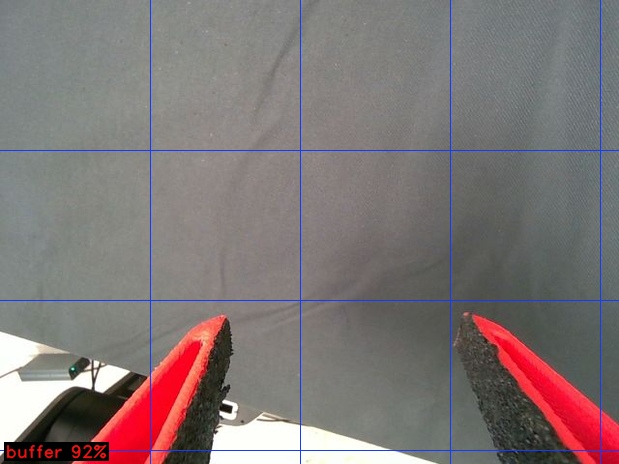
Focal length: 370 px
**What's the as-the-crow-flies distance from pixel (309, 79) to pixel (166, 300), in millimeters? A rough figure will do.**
It's about 157 millimeters.

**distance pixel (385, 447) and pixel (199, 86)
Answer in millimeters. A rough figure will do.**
I'd say 251 millimeters.

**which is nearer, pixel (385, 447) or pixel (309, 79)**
Pixel (309, 79), by the look of it.

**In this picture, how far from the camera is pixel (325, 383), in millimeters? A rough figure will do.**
The depth is 240 millimeters.

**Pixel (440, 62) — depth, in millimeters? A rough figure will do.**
It's roughly 175 millimeters from the lens.

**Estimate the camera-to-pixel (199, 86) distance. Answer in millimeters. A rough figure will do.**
About 192 millimeters from the camera.

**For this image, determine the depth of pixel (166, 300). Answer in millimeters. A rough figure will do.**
Its depth is about 234 millimeters.

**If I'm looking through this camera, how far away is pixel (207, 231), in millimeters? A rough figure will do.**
About 216 millimeters.

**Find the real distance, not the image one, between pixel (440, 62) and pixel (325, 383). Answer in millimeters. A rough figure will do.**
roughly 196 millimeters

